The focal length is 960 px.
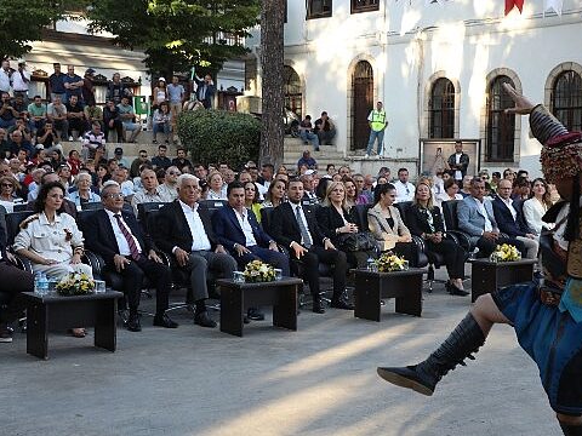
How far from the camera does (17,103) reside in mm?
20599

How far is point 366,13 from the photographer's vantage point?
2843 centimetres

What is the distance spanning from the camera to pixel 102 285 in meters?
7.79

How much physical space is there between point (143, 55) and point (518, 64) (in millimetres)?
14413

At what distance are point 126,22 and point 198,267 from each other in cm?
1967

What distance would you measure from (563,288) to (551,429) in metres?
1.57

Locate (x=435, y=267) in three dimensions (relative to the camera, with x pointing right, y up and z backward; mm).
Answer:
(1691, -573, -11138)

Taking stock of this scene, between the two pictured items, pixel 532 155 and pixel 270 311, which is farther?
pixel 532 155

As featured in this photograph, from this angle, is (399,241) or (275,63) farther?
(275,63)

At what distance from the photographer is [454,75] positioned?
26.4 metres

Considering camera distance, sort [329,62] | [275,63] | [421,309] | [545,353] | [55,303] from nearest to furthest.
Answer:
[545,353] < [55,303] < [421,309] < [275,63] < [329,62]

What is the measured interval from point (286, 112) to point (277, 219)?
66.7 ft

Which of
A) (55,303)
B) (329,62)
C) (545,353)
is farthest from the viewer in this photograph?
(329,62)

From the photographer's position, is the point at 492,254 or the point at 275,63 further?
the point at 275,63

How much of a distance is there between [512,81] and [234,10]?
327 inches

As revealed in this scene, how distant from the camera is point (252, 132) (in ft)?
75.5

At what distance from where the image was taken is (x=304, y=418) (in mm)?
5638

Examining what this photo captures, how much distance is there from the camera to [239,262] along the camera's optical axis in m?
9.62

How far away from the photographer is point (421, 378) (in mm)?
4410

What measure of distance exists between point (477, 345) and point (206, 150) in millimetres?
19005

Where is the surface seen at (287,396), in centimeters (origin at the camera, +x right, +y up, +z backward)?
(-2, -115, -617)

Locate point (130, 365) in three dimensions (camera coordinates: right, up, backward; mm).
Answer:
(-1190, -1092, -7161)

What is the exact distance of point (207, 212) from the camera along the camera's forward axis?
33.0 ft
